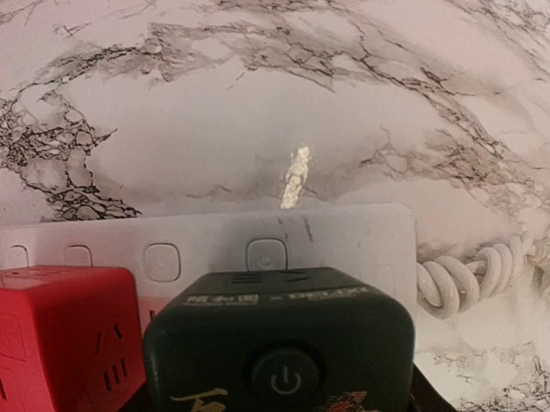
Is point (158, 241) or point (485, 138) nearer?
point (158, 241)

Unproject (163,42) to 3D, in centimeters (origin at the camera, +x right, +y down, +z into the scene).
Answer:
(-6.5, -9.6, 15.6)

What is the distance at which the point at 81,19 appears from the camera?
16.0 cm

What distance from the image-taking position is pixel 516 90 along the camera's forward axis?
151 millimetres

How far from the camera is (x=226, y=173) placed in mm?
149

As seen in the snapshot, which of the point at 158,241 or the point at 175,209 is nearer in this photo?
the point at 158,241

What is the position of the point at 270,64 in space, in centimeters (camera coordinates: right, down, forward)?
(-0.2, -7.5, 15.4)

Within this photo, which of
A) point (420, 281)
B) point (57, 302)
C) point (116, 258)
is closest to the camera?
point (57, 302)

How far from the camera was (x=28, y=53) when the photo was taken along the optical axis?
0.522 feet

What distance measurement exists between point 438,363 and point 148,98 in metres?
0.216

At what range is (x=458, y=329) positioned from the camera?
0.463 ft

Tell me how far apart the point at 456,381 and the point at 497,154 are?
13.4 cm

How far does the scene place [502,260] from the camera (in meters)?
0.143

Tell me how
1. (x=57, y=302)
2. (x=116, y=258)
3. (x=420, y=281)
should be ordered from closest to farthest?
(x=57, y=302), (x=116, y=258), (x=420, y=281)

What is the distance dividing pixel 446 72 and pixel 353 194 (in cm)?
9.7

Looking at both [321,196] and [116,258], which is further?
[321,196]

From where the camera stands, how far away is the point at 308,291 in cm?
6.6

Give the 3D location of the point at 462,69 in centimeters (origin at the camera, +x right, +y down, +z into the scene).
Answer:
(11.4, -8.3, 15.2)

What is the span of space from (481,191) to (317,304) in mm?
143

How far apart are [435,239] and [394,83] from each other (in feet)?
0.281

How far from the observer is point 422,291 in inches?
5.55

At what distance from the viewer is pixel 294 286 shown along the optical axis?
0.073m

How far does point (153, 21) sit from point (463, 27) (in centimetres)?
19.9
